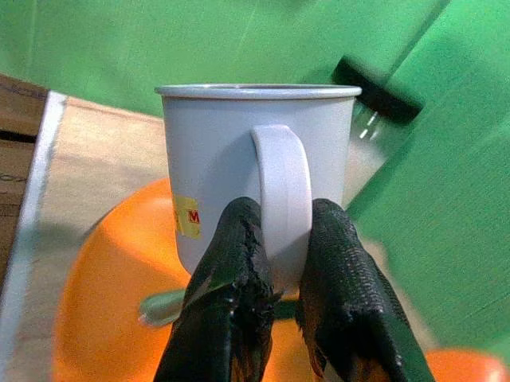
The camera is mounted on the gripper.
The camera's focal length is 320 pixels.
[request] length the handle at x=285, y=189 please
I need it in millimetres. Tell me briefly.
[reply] That's around 47 millimetres.
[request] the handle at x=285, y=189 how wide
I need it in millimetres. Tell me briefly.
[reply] Around 12 millimetres, I'd say.
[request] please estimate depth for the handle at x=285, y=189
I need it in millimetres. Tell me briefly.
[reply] It's about 77 millimetres away.
